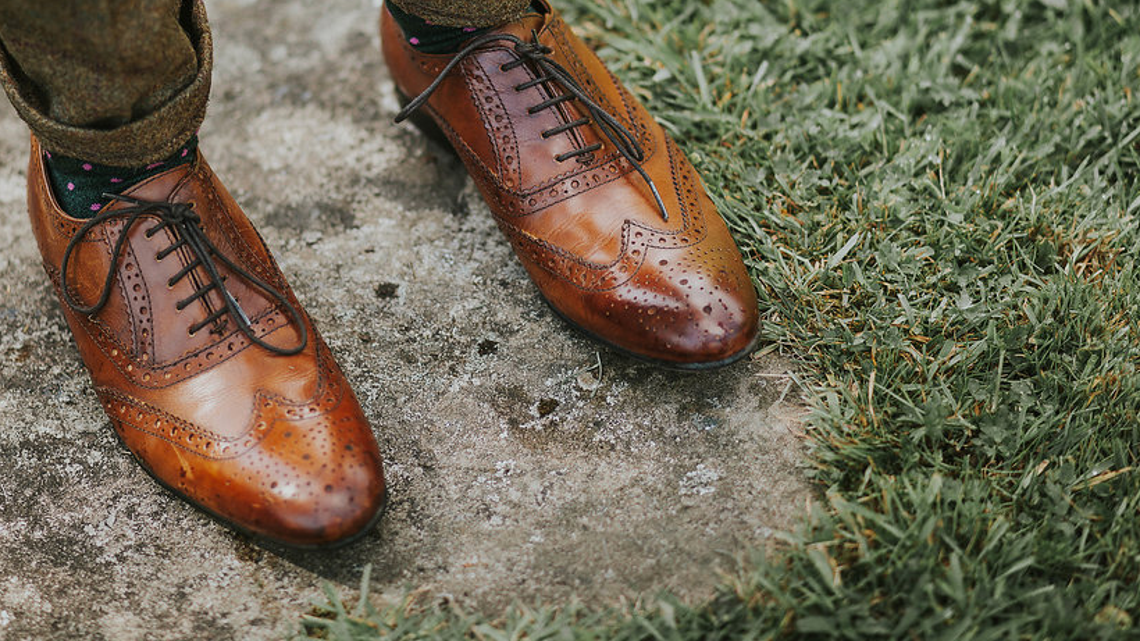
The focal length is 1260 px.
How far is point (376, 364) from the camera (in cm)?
66.5
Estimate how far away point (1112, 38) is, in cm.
80.8
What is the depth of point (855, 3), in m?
0.84
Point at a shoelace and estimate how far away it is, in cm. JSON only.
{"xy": [556, 100], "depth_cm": 66.7}
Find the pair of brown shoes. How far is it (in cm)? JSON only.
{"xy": [267, 359], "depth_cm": 60.0}
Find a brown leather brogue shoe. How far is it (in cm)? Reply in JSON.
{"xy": [210, 358], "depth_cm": 60.1}
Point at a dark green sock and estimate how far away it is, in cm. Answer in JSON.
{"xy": [103, 178], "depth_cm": 62.1}
